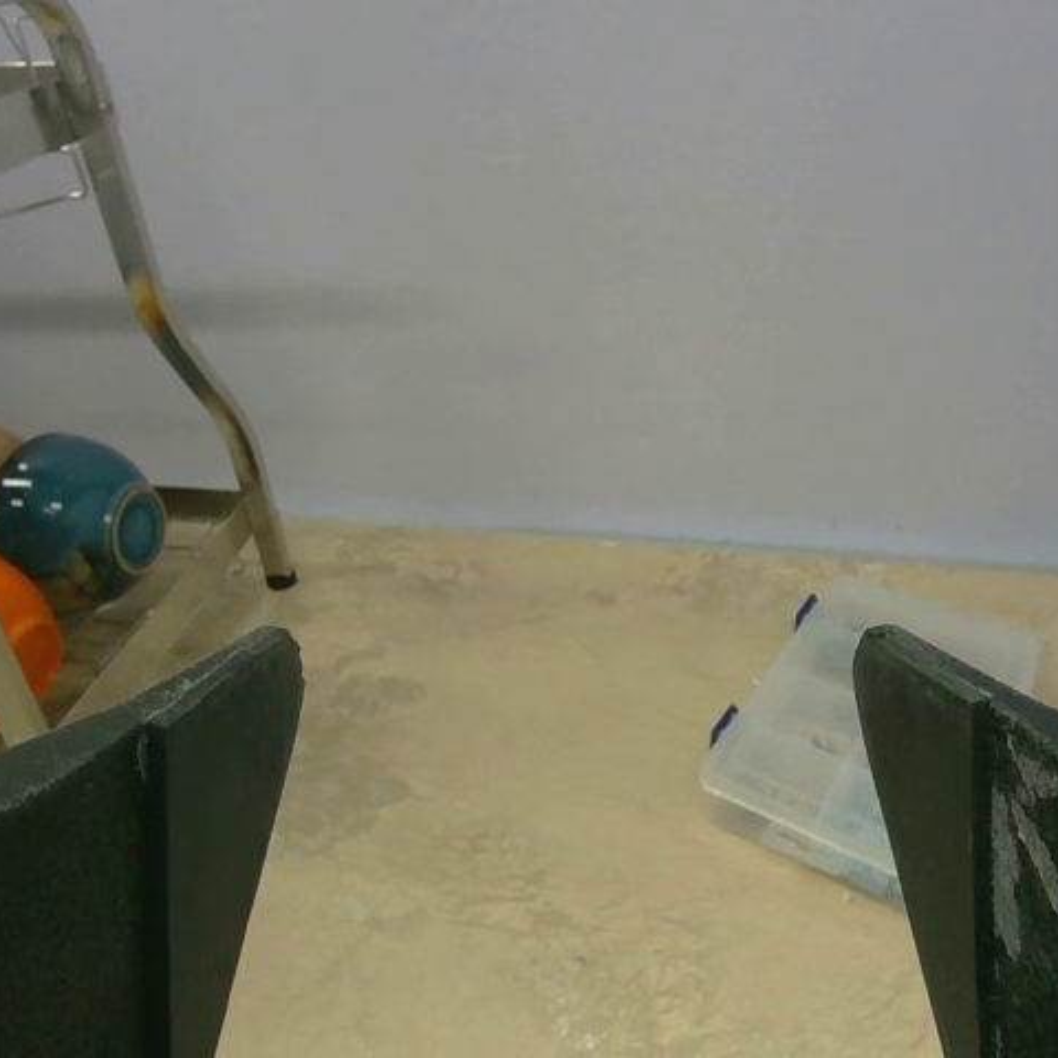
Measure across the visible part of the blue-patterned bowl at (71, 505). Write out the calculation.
Actual size ~ 10.7 cm
Edge pixels: (8, 462), (144, 573)
Size in pixels = sqrt((144 - 8)**2 + (573 - 462)**2) = 176 px
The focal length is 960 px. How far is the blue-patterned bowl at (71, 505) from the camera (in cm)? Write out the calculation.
Distance from the camera = focal length * actual size / size in pixels = 960 * 10.7 / 176 = 58.4 cm
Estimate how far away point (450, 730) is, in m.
0.606
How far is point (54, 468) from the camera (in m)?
0.604
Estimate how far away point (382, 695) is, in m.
0.634
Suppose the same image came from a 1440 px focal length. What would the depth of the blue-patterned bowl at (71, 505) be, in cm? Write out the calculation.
Distance from the camera = focal length * actual size / size in pixels = 1440 * 10.7 / 176 = 87.5 cm
